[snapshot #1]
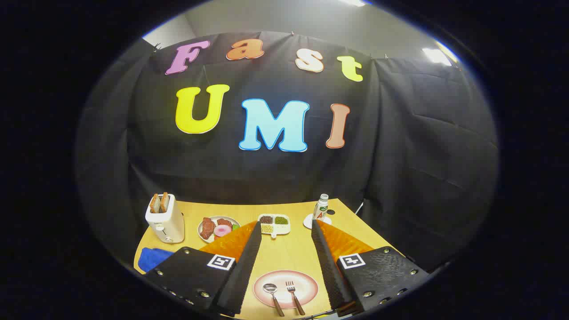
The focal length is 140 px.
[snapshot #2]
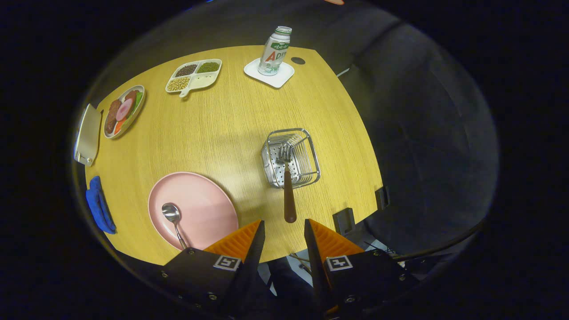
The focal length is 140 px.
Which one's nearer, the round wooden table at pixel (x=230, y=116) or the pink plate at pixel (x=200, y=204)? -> The pink plate
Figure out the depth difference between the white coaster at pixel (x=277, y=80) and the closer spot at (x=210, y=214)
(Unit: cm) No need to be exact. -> 13 cm
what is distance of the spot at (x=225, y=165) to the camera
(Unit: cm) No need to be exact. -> 28 cm
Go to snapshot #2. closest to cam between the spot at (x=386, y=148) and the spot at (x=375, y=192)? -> The spot at (x=375, y=192)
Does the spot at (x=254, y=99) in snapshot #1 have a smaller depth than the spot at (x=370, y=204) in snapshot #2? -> No
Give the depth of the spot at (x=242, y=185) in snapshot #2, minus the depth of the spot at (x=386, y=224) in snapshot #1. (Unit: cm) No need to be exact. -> -46 cm
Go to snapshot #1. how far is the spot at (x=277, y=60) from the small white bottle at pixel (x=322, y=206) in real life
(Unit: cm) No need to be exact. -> 84 cm
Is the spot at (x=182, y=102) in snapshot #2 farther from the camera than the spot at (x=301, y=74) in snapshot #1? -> No
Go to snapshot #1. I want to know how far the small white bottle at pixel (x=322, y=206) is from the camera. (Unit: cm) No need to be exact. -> 60 cm
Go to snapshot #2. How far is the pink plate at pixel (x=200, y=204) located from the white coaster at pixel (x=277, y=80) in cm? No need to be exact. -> 43 cm
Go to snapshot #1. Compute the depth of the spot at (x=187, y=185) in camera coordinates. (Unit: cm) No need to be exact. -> 60 cm
